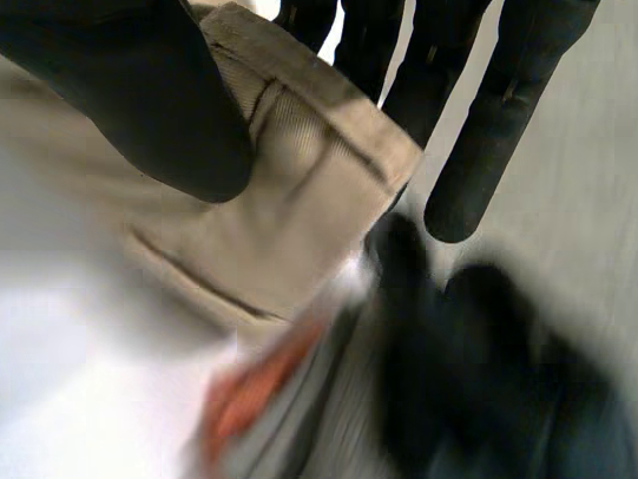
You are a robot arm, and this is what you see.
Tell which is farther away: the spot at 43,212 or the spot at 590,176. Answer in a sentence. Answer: The more distant is the spot at 590,176.
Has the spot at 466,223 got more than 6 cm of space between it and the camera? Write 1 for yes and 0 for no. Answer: 1
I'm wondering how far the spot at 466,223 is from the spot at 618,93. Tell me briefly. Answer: Just about 49.0 cm.
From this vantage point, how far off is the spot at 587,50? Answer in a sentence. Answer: Its depth is about 50.5 cm.
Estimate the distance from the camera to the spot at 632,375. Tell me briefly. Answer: About 58.1 cm from the camera.
